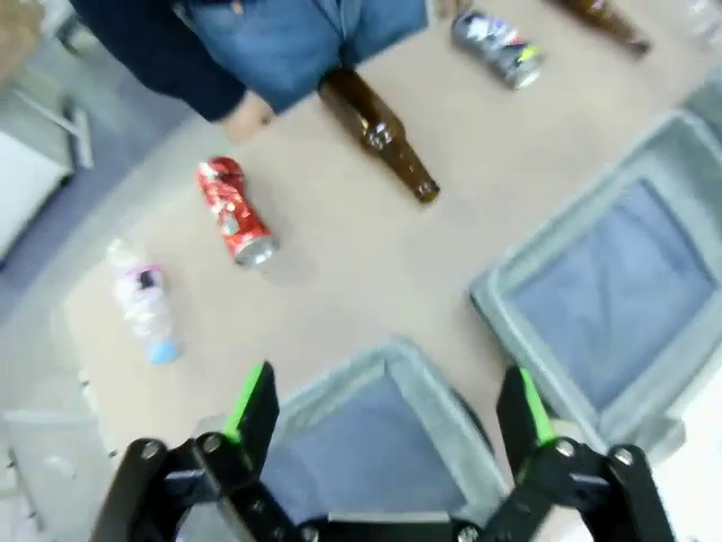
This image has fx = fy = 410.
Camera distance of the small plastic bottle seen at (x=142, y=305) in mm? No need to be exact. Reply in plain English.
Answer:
From the viewpoint of this photo, the small plastic bottle seen at (x=142, y=305) is 427 mm away.
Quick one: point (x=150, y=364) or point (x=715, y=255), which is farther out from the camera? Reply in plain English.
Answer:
Looking at point (x=715, y=255) and point (x=150, y=364), the one further back is point (x=150, y=364).
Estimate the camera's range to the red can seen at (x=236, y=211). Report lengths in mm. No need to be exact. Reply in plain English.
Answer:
The distance between the lens and the red can seen at (x=236, y=211) is 420 mm.
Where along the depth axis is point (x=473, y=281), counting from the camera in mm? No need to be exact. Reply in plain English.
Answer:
From where the picture was taken, point (x=473, y=281) is about 401 mm away.
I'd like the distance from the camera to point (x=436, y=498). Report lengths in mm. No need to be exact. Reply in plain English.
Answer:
In camera coordinates, point (x=436, y=498) has a depth of 359 mm.
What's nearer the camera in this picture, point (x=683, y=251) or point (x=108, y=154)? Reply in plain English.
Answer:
Of point (x=683, y=251) and point (x=108, y=154), the one in front from the camera's view is point (x=683, y=251).
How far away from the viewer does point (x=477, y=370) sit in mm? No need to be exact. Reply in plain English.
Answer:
The distance between the lens and point (x=477, y=370) is 383 mm.
